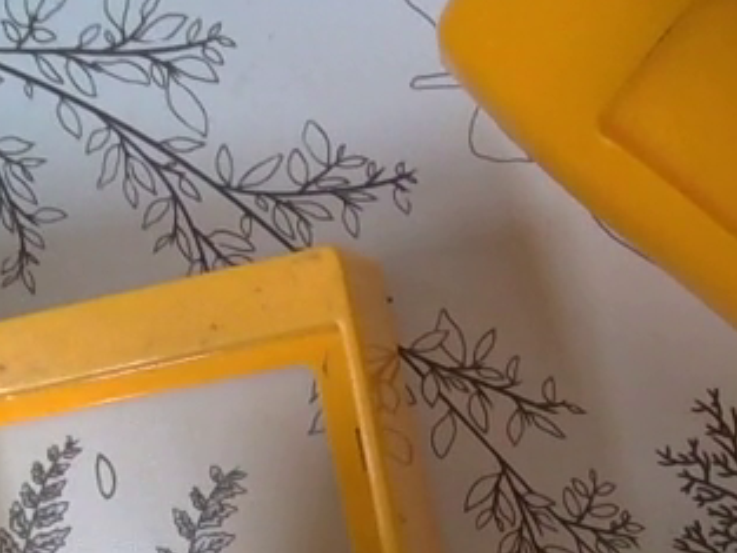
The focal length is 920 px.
camera to the spot at pixel x=253, y=474 distance pls
I need it in m. Estimated at 0.107 metres.
camera to the spot at pixel x=528, y=123 distance pls
I need it in m. Estimated at 0.077 metres.
camera to the spot at pixel x=634, y=507 distance pls
I need it in m. Estimated at 0.104 metres.
camera to the spot at pixel x=17, y=363 distance pls
I need it in m. Estimated at 0.076 metres.
